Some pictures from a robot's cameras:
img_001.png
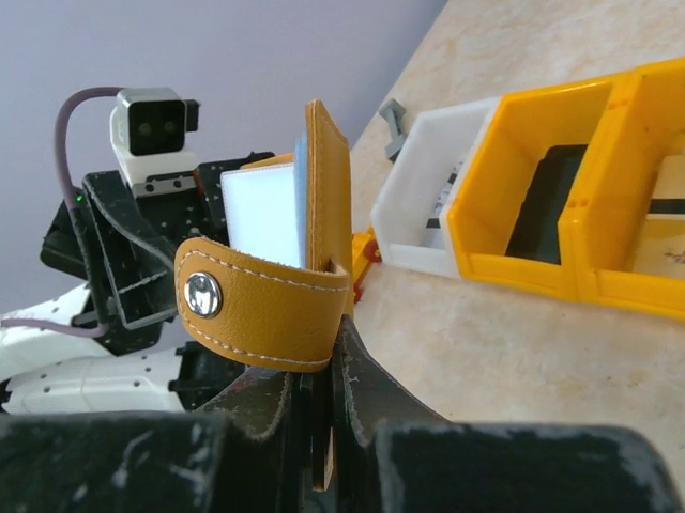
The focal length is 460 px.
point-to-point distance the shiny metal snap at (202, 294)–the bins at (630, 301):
32.7 cm
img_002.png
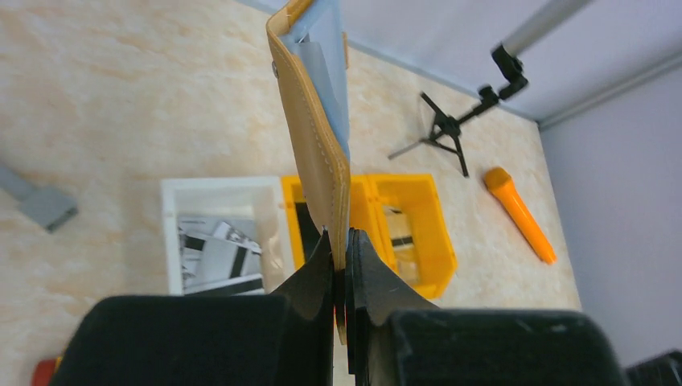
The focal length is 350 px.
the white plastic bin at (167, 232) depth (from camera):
31.6 cm
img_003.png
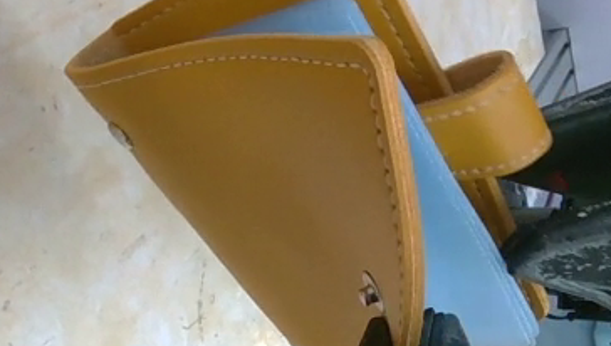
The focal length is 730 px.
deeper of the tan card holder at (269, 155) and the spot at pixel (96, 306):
the spot at pixel (96, 306)
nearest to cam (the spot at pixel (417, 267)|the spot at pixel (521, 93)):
the spot at pixel (417, 267)
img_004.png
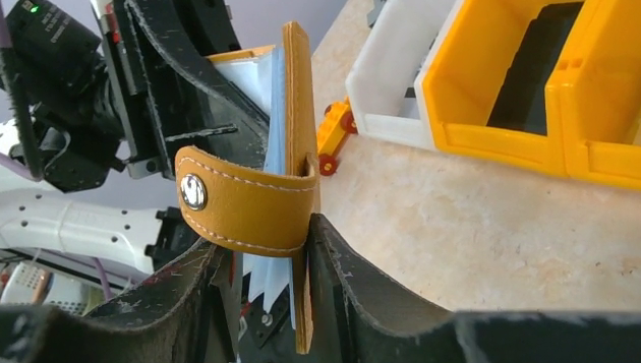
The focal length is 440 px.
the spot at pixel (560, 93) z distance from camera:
28.6 cm
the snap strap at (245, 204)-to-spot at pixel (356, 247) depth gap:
37.5 cm
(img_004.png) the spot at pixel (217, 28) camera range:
22.9 cm
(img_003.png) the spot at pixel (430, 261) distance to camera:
14.9 cm
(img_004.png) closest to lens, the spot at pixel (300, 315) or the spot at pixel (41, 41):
the spot at pixel (300, 315)
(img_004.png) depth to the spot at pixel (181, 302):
7.5 cm
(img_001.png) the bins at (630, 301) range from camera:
32.3 cm
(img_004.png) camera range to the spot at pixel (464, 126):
37.5 cm
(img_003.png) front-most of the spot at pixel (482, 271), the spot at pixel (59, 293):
the spot at pixel (482, 271)
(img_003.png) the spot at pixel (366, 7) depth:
14.0 cm
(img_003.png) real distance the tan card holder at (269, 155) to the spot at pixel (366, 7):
3.4 cm
